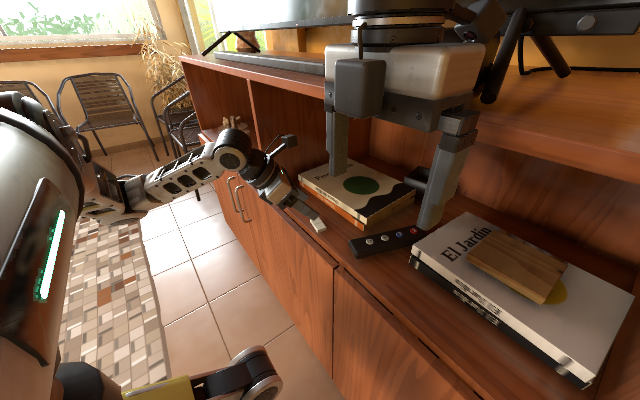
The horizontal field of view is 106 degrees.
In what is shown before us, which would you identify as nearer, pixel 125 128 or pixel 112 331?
pixel 112 331

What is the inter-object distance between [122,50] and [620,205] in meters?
3.384

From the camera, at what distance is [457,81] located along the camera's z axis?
0.149 metres

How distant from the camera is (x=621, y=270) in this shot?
1.486ft

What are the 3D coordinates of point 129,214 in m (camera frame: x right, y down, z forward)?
(-0.383, 0.029, 0.488)

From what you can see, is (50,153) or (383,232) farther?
(383,232)

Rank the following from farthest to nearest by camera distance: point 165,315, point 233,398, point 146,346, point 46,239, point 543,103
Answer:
1. point 165,315
2. point 146,346
3. point 233,398
4. point 543,103
5. point 46,239

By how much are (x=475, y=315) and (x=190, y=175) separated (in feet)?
1.782

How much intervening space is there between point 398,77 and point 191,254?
1496 mm

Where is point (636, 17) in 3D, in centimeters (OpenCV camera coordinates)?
(27.5, -15.8, 21.1)

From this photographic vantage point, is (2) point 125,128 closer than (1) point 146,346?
No

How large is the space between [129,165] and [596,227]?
307.7 cm

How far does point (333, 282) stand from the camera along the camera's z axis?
52.2cm

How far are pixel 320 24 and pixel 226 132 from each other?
1.033 ft

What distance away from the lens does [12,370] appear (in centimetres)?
7.6

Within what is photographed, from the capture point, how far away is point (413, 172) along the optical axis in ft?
2.273

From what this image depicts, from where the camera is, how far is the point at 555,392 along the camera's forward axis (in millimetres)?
305

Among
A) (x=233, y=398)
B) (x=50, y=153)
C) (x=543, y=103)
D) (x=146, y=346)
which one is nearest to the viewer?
(x=50, y=153)

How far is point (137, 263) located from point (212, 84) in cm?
103.0

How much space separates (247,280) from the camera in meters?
1.220

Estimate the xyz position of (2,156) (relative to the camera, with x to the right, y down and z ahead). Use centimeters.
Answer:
(-17.8, -2.4, 13.6)

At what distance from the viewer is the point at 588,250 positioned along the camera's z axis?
495mm

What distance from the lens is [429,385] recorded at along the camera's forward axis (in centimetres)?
36.7
